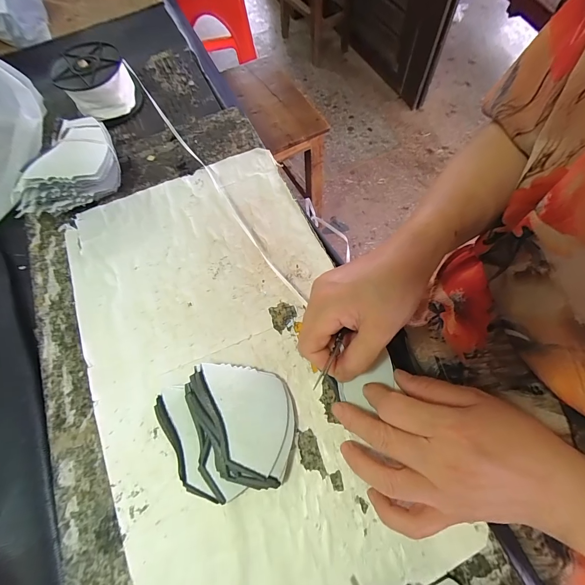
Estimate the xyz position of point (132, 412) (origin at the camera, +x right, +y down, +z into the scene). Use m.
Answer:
(-0.140, 0.106, 0.282)

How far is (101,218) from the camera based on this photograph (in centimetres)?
37.5

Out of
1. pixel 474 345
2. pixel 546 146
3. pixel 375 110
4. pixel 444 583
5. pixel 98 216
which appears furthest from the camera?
pixel 375 110

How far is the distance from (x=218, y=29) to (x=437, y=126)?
3.686 feet

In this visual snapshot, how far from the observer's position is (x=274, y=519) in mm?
244

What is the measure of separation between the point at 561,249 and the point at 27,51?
33.43 inches

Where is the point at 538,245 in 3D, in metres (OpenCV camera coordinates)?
(0.188, -0.036, 0.246)

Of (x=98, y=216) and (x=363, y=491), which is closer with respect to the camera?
(x=363, y=491)

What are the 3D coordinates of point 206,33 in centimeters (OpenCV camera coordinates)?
(-42.4, -127.4, 157.9)

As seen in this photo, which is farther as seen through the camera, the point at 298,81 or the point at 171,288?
the point at 298,81

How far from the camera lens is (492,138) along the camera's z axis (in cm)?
29.5

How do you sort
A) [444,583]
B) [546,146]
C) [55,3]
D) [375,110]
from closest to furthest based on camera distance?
[444,583] → [546,146] → [55,3] → [375,110]

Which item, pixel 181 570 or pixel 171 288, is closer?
pixel 181 570

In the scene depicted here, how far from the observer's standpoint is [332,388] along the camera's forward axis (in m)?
0.281

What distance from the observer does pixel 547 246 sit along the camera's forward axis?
239 mm

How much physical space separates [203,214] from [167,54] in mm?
331

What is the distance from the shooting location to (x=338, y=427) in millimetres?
268

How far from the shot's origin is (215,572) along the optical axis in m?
0.231

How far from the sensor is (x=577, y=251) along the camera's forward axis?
8.53 inches

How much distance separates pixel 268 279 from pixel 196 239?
0.311 feet

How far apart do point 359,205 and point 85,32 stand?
38.12 inches

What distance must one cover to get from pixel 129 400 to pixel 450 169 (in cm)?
36.1

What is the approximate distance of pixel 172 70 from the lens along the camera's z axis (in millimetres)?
495
